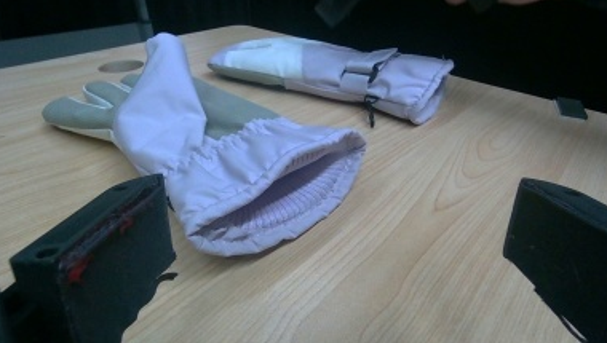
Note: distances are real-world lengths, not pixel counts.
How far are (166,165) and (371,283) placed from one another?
0.397ft

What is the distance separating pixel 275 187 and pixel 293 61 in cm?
18.4

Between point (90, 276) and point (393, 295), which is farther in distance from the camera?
point (393, 295)

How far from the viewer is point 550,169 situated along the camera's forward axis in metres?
0.244

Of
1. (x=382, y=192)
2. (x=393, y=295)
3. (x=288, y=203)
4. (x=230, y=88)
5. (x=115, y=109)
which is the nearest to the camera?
(x=393, y=295)

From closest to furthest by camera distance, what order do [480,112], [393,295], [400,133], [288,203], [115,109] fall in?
1. [393,295]
2. [288,203]
3. [115,109]
4. [400,133]
5. [480,112]

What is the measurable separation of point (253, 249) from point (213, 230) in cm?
2.3

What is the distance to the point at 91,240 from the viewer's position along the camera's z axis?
0.207 ft

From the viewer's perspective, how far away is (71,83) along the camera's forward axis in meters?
0.363

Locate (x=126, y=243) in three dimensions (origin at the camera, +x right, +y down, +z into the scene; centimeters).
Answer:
(-3.7, 1.5, 7.2)

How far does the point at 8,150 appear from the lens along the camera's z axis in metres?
0.250

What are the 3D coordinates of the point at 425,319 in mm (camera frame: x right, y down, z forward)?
(52, 63, 145)

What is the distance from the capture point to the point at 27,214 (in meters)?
0.194

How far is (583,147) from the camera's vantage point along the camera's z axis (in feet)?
0.885

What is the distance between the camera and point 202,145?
0.643ft

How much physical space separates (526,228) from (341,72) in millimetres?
253

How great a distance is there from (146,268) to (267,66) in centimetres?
28.9

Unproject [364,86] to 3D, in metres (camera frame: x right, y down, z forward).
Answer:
(0.054, -0.074, 0.304)

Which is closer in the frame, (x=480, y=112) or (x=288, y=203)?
(x=288, y=203)

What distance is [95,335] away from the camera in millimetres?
63

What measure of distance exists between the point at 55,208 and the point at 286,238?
136 millimetres

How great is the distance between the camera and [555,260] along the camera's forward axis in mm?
73
